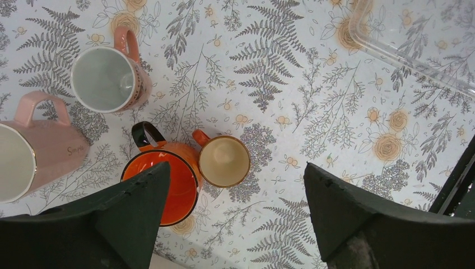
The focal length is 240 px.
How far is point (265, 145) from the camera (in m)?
0.35
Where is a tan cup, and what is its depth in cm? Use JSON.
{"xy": [43, 145], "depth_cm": 24.9}
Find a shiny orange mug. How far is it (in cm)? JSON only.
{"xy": [173, 152], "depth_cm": 26.1}
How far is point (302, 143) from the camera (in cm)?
35.1
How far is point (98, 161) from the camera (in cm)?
34.9
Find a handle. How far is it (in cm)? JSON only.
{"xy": [37, 96], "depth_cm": 24.4}
